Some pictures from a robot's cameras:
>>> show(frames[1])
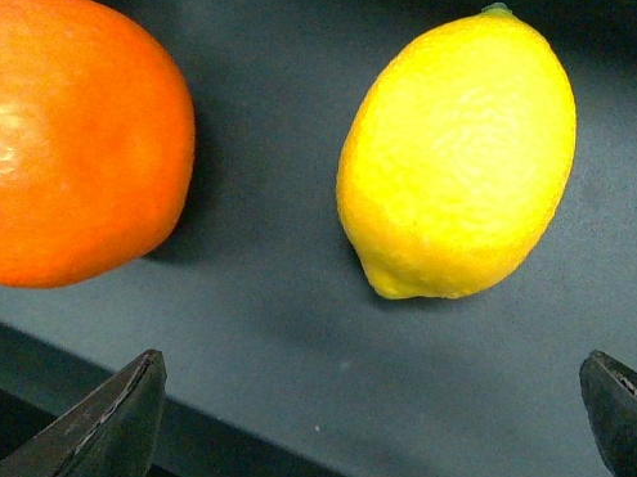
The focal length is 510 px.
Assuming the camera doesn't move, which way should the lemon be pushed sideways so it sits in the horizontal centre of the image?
Left
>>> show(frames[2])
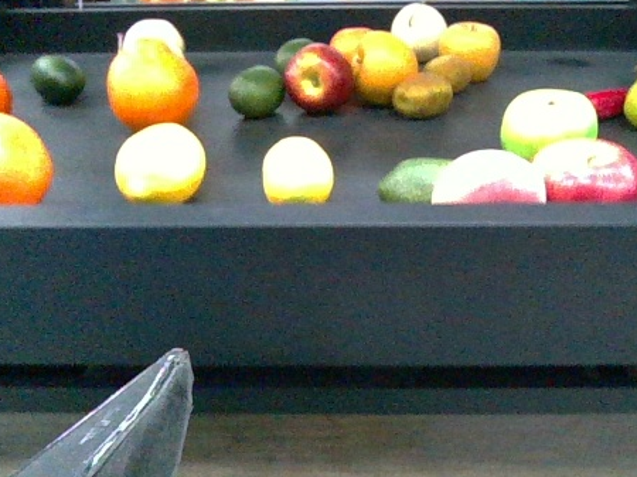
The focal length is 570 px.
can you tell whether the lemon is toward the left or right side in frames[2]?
Left
